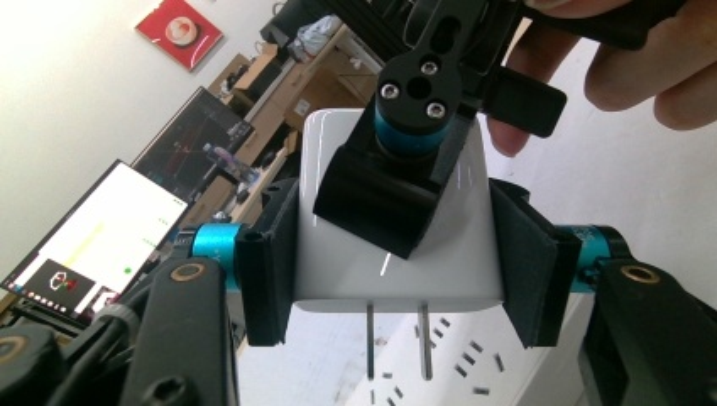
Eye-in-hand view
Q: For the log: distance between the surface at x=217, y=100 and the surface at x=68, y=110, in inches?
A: About 55 inches apart.
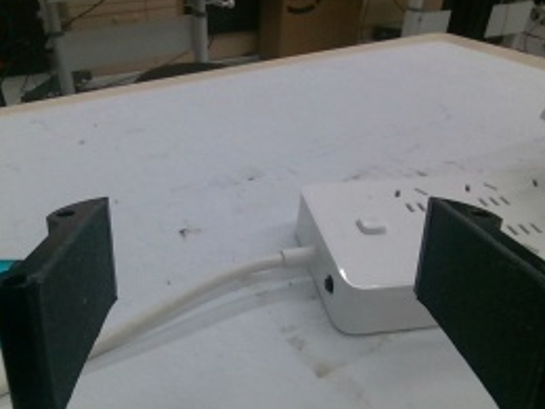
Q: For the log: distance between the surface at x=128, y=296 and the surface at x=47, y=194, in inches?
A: About 5 inches apart.
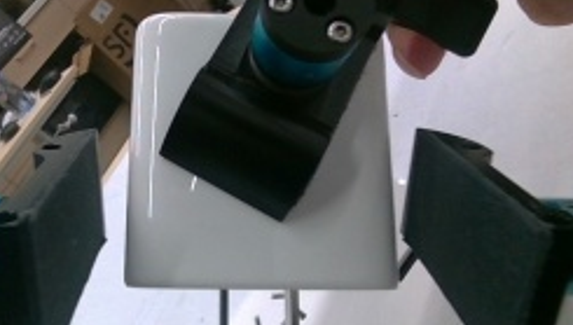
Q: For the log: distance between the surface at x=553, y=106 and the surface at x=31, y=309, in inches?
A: About 8 inches apart.
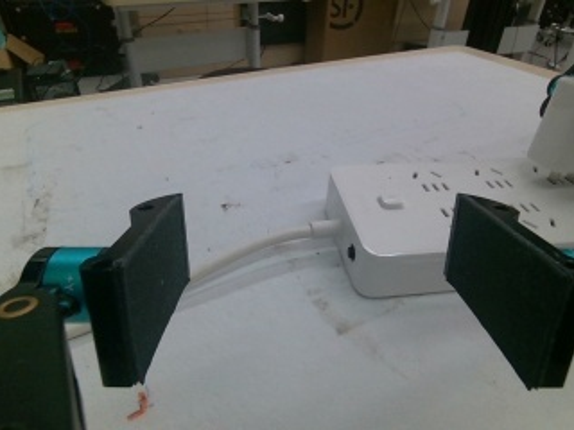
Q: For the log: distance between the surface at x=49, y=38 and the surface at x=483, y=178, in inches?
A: About 109 inches apart.
